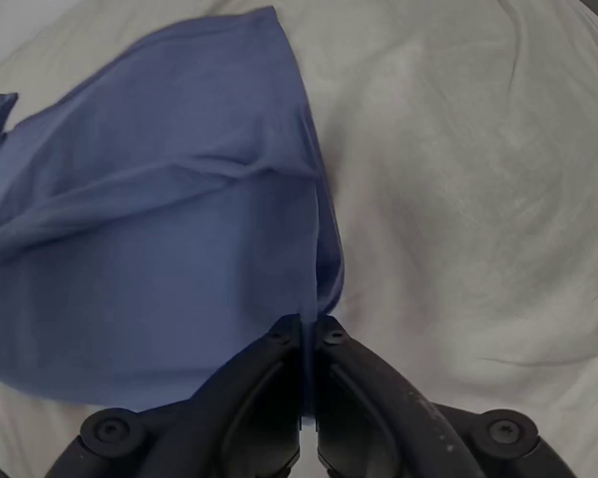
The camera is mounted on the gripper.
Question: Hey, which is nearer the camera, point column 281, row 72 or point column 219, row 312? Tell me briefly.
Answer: Going with point column 219, row 312.

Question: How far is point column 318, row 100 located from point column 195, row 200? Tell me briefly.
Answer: Roughly 9.9 cm in a straight line.

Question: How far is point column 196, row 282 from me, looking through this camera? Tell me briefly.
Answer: Somewhere near 14.3 cm.

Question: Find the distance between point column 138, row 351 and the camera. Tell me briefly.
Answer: Maybe 14.2 cm.

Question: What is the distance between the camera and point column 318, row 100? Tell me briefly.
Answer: It's 15.7 cm away.

